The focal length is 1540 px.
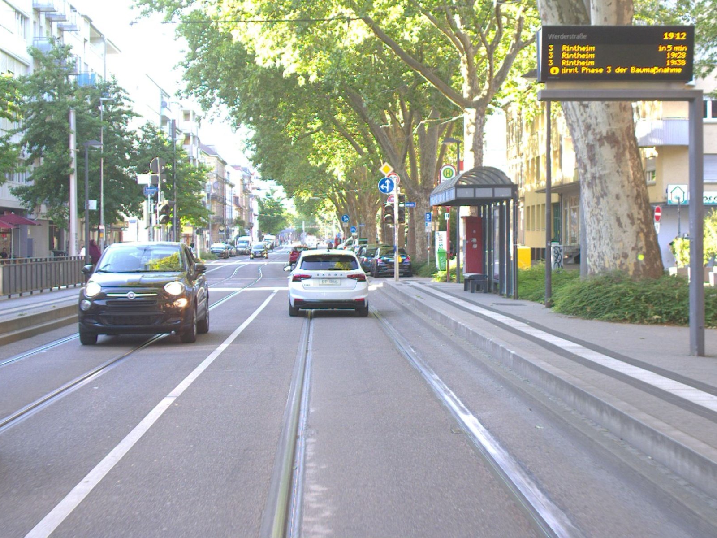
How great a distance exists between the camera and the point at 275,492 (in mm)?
9649

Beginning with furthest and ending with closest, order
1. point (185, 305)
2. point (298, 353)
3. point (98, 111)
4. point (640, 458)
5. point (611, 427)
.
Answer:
1. point (98, 111)
2. point (185, 305)
3. point (298, 353)
4. point (611, 427)
5. point (640, 458)

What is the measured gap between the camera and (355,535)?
8174mm

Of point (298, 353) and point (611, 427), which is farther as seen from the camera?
point (298, 353)

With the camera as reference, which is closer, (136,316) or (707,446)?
(707,446)

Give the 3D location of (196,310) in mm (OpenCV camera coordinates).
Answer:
(-2463, 622, 23395)

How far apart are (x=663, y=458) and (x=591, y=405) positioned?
8.47ft

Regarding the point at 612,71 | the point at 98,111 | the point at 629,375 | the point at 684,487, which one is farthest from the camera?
the point at 98,111

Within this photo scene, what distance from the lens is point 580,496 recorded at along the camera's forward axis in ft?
30.4

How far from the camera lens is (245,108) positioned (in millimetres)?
73713

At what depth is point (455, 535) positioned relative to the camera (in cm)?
814

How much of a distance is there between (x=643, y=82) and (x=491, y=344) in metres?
5.16

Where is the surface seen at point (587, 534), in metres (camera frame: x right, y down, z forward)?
(1.22, 1.40, 8.20)

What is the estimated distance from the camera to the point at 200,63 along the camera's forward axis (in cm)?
7792

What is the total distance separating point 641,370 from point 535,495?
5.58m

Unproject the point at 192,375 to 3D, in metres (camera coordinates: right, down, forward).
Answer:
(-1.91, 1.22, 17.65)

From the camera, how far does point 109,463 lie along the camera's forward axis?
1055cm

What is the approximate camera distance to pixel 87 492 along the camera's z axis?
30.8 feet

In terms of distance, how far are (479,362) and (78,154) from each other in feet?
185

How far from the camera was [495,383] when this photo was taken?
1658cm

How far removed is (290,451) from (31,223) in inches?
2732

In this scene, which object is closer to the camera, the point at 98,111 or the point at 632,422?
the point at 632,422

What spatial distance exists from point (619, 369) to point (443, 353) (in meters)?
6.60
